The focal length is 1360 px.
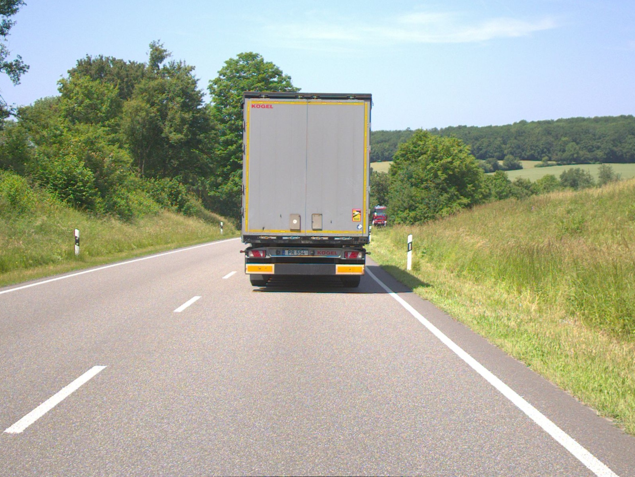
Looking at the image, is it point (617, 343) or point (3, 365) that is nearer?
point (3, 365)

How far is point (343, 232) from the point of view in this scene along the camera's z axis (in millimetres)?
26074

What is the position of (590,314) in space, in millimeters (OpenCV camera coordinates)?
(4040, 1116, 20145)

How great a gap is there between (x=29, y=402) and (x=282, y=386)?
2307 millimetres

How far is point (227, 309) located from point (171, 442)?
42.0 ft

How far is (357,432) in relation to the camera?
9750 mm

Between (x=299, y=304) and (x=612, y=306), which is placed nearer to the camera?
(x=612, y=306)

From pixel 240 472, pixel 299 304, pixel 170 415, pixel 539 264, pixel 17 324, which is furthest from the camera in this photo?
pixel 539 264

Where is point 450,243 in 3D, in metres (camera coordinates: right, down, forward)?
(4.90, 0.20, 50.09)

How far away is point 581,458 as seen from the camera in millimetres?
8677

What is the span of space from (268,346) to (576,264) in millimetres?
9518

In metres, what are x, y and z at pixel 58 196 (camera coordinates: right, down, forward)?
(-11.89, -1.88, 62.37)

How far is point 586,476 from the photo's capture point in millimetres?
8130

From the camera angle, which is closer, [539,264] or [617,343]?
[617,343]

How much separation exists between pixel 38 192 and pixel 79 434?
49035mm

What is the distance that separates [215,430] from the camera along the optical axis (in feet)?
31.6

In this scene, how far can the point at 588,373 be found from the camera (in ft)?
42.4

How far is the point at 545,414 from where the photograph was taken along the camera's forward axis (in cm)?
1064

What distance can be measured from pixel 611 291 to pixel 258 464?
1183 cm

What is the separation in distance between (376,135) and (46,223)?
95.9ft

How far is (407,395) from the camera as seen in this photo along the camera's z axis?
11.7 m

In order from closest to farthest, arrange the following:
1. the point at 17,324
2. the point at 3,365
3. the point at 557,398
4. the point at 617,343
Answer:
1. the point at 557,398
2. the point at 3,365
3. the point at 617,343
4. the point at 17,324

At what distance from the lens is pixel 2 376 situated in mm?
12683
